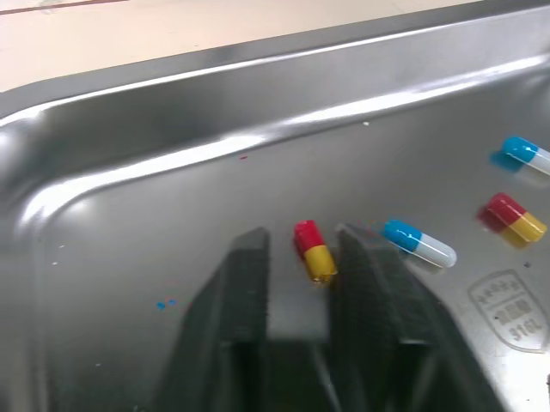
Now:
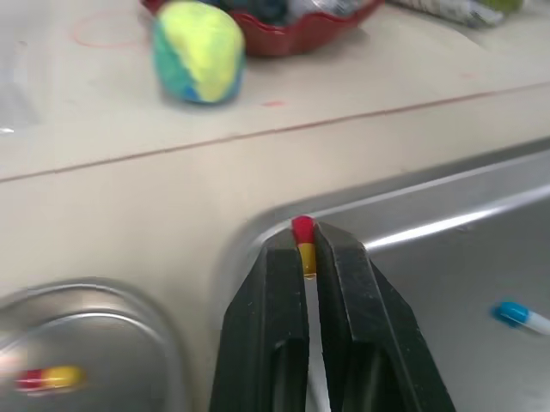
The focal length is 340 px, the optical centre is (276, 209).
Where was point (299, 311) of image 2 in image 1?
on the gripper
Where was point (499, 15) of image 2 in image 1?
out of view
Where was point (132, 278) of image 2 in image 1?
out of view
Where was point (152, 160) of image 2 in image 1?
out of view
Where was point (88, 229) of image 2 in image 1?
out of view
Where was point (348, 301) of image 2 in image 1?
on the gripper
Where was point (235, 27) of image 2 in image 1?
out of view
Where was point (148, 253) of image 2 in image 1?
out of view
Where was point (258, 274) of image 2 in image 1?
on the gripper
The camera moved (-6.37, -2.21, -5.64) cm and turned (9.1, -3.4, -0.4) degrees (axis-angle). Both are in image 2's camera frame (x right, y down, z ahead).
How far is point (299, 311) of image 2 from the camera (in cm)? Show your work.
In image 1: it moves with the camera, so can't triangulate
Depth by eye ≈ 6.2 cm
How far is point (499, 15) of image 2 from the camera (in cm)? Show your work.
In image 1: out of view, so can't triangulate
Depth by eye ≈ 35.4 cm
